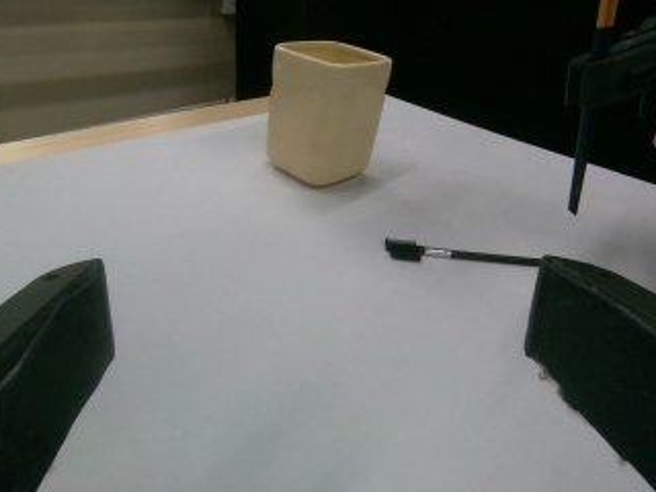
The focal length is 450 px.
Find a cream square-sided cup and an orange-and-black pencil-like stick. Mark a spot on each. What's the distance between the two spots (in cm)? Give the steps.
Cream square-sided cup: pixel (326, 113), depth ≈ 36.2 cm
Orange-and-black pencil-like stick: pixel (585, 134), depth ≈ 25.9 cm
Difference across the image ≈ 14.6 cm
Depth difference = 36.2 - 25.9 = 10.3 cm
Straight-line distance = √(difference across the image² + depth difference²) = √(14.6² + 10.3²) = 17.9 cm
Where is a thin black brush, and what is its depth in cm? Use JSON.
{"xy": [458, 251], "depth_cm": 33.7}
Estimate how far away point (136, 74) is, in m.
1.582
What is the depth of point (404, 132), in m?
0.565
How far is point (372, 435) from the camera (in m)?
0.207
